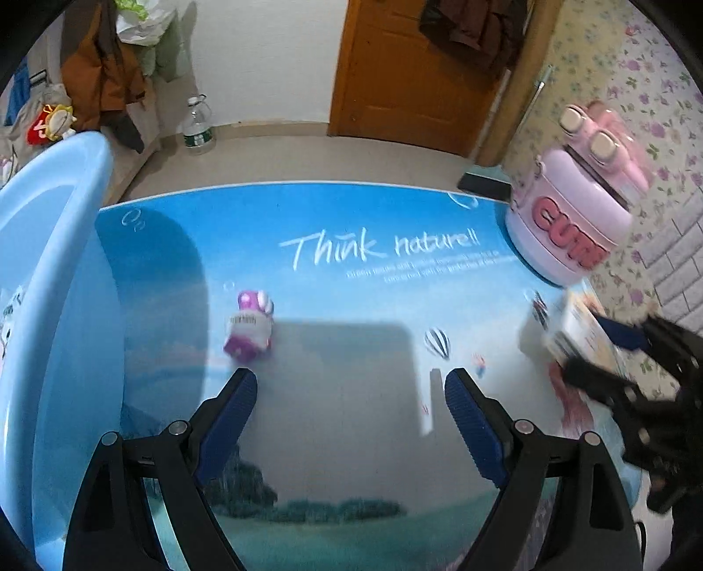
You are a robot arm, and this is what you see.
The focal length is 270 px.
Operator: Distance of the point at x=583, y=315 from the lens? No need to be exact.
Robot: 12 centimetres.
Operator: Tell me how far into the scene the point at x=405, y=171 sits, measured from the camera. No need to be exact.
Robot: 124 centimetres.
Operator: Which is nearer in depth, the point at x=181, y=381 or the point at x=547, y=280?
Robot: The point at x=181, y=381.
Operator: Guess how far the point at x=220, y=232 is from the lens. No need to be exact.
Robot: 17 centimetres.
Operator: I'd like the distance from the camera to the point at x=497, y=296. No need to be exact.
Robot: 18 centimetres.
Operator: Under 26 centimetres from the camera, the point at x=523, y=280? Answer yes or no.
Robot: Yes.
